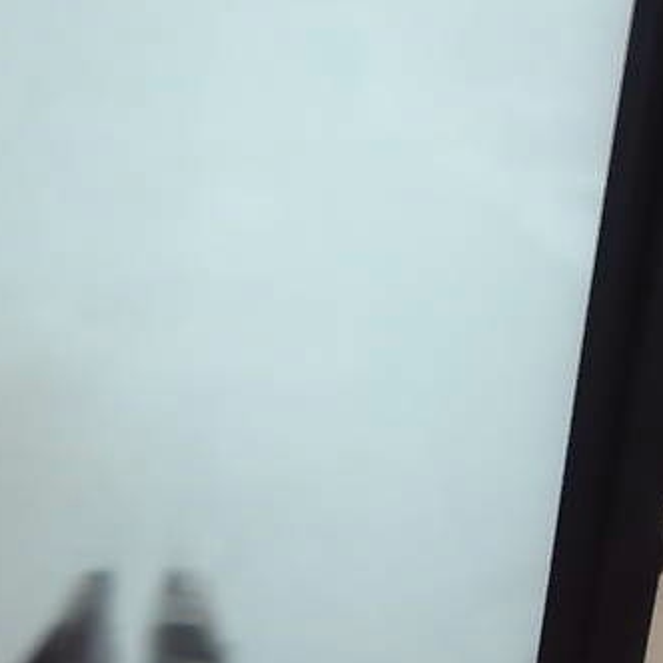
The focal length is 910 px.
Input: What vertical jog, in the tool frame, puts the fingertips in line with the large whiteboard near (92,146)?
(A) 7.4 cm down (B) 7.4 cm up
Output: (A) 7.4 cm down
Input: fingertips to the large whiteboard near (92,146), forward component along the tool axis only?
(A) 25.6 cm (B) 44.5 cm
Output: (A) 25.6 cm
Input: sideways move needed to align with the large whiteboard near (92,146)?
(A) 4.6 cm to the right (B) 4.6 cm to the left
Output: (B) 4.6 cm to the left
